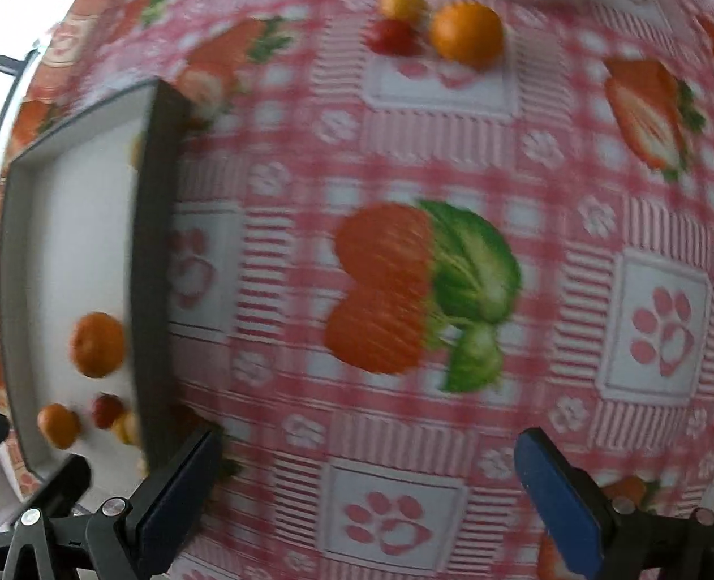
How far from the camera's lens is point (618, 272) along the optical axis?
134 mm

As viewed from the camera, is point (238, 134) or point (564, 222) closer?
point (564, 222)

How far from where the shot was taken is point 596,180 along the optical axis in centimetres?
13.5

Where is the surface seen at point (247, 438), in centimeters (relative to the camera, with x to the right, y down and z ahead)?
(-6.1, 8.0, 17.3)

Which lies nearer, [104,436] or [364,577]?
[364,577]

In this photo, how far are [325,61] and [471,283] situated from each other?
5.57 inches

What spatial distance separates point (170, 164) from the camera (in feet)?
0.547

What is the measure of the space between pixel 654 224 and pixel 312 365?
0.192m

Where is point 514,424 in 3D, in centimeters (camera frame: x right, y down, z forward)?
(7.5, 6.3, 14.5)

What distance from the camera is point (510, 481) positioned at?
145 mm

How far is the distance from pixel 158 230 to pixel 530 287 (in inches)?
7.34

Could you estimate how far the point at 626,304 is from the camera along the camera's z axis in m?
0.132

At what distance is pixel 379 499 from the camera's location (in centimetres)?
15.9

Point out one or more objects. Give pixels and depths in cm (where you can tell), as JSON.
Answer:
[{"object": "red-checked tablecloth", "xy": [489, 172], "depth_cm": 14.7}, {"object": "tray", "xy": [71, 218]}, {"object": "red fruit", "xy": [392, 37], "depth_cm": 14.5}]

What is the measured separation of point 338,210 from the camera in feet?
0.528

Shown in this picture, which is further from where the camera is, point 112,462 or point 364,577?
point 112,462

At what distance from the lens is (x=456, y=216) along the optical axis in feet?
0.493

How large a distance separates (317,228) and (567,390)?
14.3 centimetres
